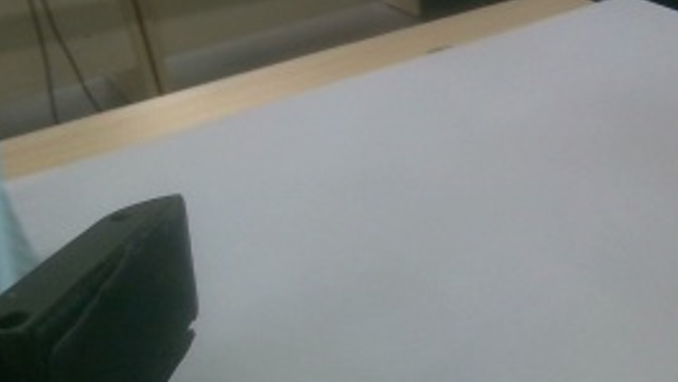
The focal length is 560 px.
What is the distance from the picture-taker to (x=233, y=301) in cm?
28.9

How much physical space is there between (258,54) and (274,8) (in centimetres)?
41.5

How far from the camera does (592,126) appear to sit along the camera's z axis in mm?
399

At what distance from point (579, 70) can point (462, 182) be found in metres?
0.204

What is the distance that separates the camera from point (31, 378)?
0.061 metres

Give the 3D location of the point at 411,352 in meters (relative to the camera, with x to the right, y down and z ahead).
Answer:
(0.034, 0.075, 0.257)

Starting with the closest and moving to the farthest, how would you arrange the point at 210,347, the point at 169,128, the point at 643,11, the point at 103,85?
the point at 210,347 → the point at 169,128 → the point at 643,11 → the point at 103,85

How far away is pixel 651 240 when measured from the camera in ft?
0.987

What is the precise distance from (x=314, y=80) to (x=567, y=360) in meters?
0.351

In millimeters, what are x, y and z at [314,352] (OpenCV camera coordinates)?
(-10, 75, 261)

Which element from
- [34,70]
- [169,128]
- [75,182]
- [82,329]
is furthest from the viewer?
[34,70]

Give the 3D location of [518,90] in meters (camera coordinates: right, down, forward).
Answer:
(0.150, -0.084, 0.446)

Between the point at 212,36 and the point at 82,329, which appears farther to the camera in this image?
the point at 212,36

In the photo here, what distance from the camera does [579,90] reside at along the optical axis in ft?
1.448

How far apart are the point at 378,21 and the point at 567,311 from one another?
2.109 meters

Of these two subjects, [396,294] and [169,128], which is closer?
[396,294]

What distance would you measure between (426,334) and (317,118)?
0.702 feet

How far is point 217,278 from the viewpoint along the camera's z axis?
0.994ft

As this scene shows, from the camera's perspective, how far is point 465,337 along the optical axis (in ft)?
0.853

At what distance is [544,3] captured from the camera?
0.650 metres

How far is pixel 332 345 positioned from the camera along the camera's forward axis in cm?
26.4

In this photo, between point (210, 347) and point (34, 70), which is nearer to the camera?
point (210, 347)

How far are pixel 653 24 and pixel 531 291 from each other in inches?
16.45
